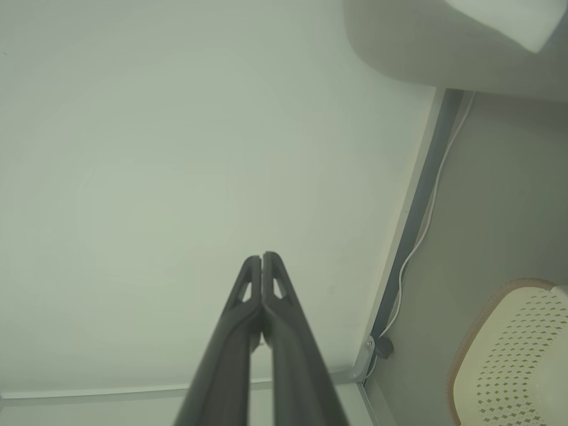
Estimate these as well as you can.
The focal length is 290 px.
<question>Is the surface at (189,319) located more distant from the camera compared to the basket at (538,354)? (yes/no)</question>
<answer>yes</answer>
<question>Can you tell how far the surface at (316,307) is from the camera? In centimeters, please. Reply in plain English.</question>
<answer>Along the camera's viewing axis, the surface at (316,307) is 87.9 cm out.</answer>
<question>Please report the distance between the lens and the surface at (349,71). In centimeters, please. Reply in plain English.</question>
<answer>The camera sees the surface at (349,71) at a depth of 64.5 cm.</answer>
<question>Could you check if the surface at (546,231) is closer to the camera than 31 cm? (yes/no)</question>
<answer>no</answer>
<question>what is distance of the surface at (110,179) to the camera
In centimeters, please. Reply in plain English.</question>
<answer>The depth of the surface at (110,179) is 61.5 cm.</answer>
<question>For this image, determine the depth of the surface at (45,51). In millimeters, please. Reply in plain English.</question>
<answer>The surface at (45,51) appears at a camera distance of 507 mm.</answer>
